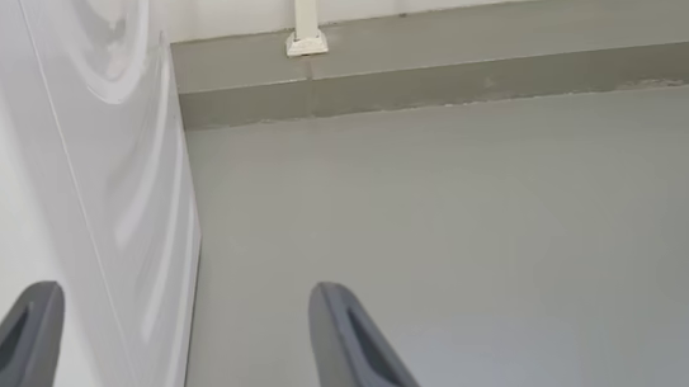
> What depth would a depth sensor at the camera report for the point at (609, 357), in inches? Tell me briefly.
Measured from the camera, the point at (609, 357) is 26 inches away.
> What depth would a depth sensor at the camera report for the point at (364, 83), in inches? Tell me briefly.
Measured from the camera, the point at (364, 83) is 42 inches away.
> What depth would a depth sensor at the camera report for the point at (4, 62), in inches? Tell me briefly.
Measured from the camera, the point at (4, 62) is 9 inches away.
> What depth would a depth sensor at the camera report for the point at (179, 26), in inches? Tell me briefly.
Measured from the camera, the point at (179, 26) is 44 inches away.
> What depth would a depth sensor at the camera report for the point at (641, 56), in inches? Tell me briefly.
Measured from the camera, the point at (641, 56) is 43 inches away.
